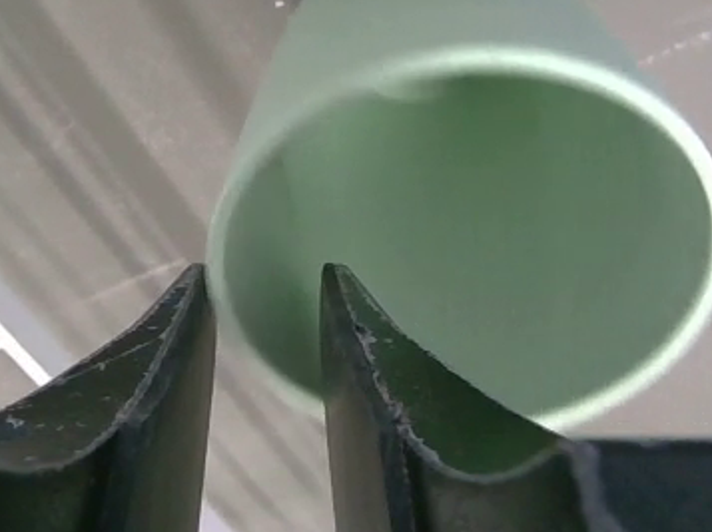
Forward gap along the gripper's pointing direction between gripper tips and the green cup at pixel x=453, y=138?
(A) 33 millimeters
(B) 56 millimeters
Answer: B
How far across, left or right, is the green cup at pixel x=453, y=138 from the jaws?
(A) right by 47 millimeters
(B) left by 47 millimeters
Answer: A
